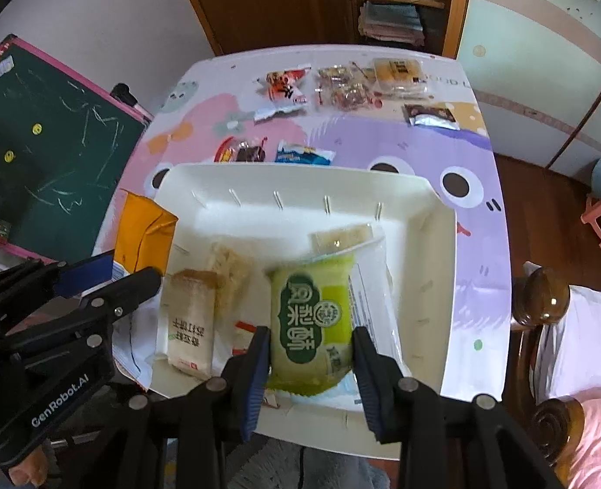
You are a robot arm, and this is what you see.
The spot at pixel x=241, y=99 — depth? The camera is 44.3 centimeters from the spot at pixel x=241, y=99.
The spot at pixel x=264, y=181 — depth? The camera is 28.8 centimeters from the spot at pixel x=264, y=181.
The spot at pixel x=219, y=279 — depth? The camera is 28.2 centimeters from the spot at pixel x=219, y=279.
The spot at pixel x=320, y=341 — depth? The camera is 10.7 centimeters from the spot at pixel x=320, y=341.
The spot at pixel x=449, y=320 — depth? The camera is 17.7 centimeters from the spot at pixel x=449, y=320.
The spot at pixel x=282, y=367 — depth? The camera is 10.4 centimeters from the spot at pixel x=282, y=367.
